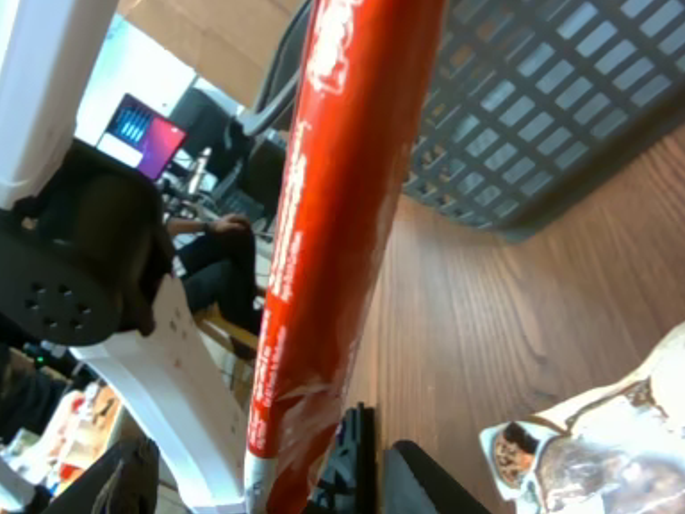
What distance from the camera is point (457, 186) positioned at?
1.719ft

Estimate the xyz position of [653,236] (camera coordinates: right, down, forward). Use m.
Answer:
(0.232, -0.015, 0.463)

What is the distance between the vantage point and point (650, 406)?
372 mm

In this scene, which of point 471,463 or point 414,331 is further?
point 414,331

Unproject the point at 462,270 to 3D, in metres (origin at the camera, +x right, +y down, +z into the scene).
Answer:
(0.126, 0.014, 0.639)

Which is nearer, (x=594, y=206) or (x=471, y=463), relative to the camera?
(x=471, y=463)

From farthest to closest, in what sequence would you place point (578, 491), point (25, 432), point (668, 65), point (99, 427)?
point (25, 432) → point (99, 427) → point (668, 65) → point (578, 491)

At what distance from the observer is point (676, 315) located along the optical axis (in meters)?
0.413

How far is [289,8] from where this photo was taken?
752 mm

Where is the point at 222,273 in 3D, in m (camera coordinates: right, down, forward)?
(-0.439, 0.061, 2.062)

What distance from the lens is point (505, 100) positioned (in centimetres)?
46.6

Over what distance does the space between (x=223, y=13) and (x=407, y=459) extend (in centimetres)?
76.9

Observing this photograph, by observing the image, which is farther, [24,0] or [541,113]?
[541,113]

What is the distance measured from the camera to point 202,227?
217.7cm

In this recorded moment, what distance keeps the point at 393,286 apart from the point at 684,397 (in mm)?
412

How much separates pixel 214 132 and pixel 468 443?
338.2cm

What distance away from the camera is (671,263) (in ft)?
1.442

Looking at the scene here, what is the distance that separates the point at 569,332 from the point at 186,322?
0.302 metres

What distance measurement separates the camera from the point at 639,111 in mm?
484

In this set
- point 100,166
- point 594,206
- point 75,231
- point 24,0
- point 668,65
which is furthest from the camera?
point 594,206

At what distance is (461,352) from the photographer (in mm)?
569

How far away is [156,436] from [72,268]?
6.05 inches

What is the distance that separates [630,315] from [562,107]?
165mm
